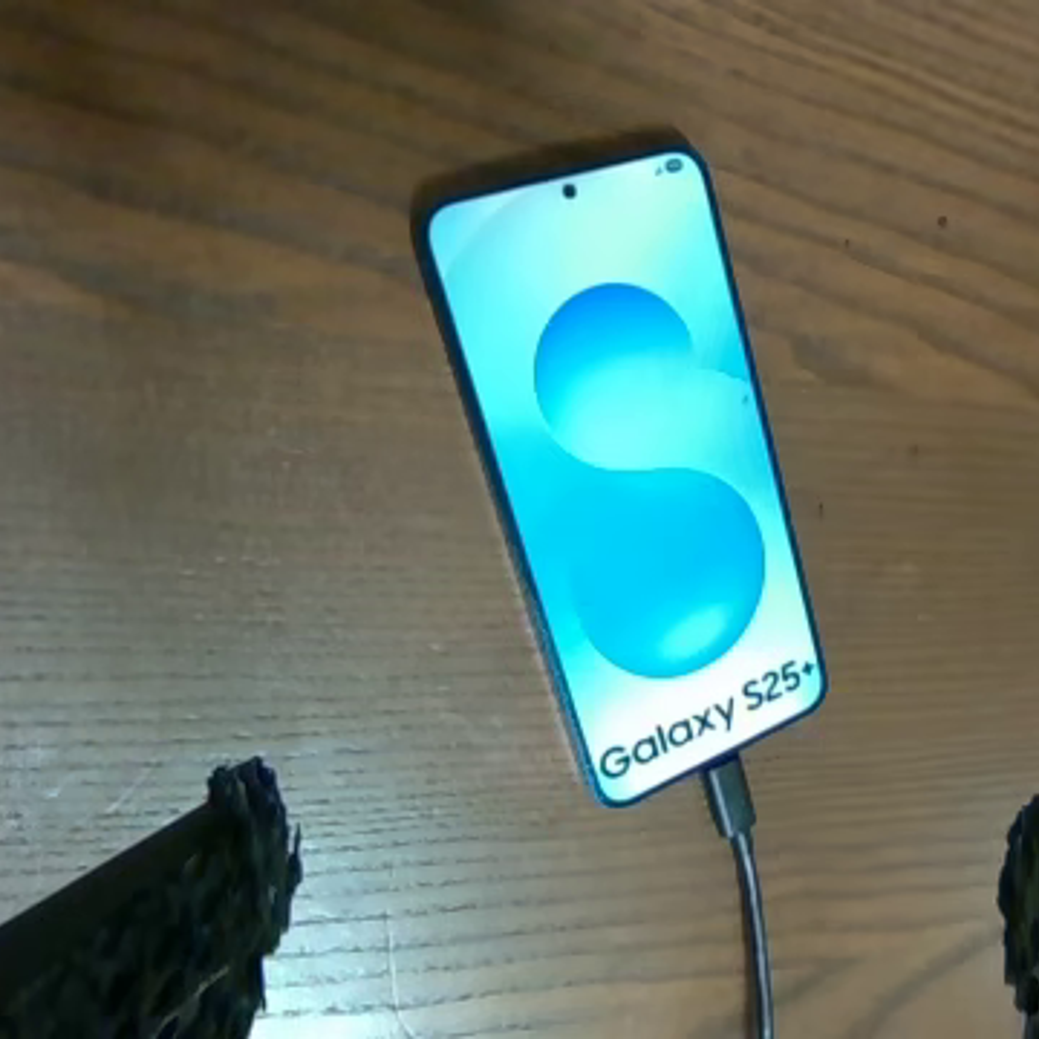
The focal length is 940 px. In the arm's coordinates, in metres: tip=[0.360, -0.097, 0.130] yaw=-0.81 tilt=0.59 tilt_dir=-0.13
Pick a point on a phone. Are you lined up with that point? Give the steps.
Phone: at (572, 255)
Where the gripper would land: (366, 613)
Offset right in the image: about 0.046 m
Offset up in the image: about 0.083 m
Image right, in the arm's axes = (cos(yaw), sin(yaw)) = (cos(-0.81), sin(-0.81)) = (0.689, -0.724)
Image up, in the arm's axes = (-sin(yaw), cos(yaw)) = (0.724, 0.689)
Move = offset right * image right + offset up * image up = 0.046 * (0.689, -0.724) + 0.083 * (0.724, 0.689) = (0.092, 0.024) m
New position = tip + move = (0.360, -0.097) + (0.092, 0.024) = (0.452, -0.073) m
Distance to move = sqrt(0.092^2 + 0.024^2) = 0.095 m
Lined up (within 0.02 m)? 0.095 >= 0.02, so no
